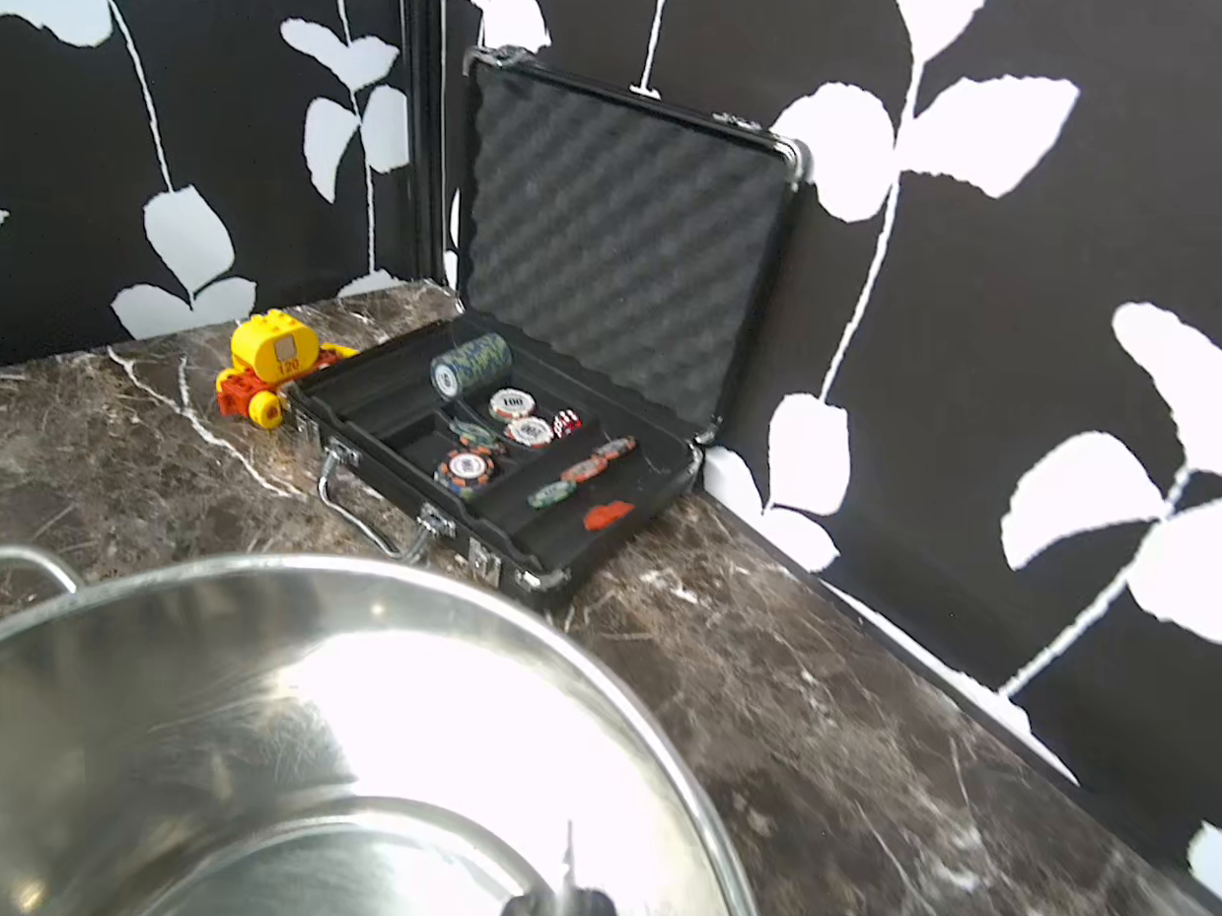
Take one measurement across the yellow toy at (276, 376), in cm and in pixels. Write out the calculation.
True span ~ 8.8 cm
Edges: (252, 421), (305, 324)
Span in the image = sqrt((305 - 252)**2 + (421 - 324)**2) = 111 px
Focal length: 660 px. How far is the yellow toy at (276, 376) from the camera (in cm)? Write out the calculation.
Depth = focal length * true span / span in the image = 660 * 8.8 / 111 = 52.3 cm
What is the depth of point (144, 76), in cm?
57.7
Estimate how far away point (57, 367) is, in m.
0.591
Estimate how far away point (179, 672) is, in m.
0.248
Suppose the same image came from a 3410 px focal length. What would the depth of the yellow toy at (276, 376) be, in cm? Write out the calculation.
Depth = focal length * true span / span in the image = 3410 * 8.8 / 111 = 270.3 cm
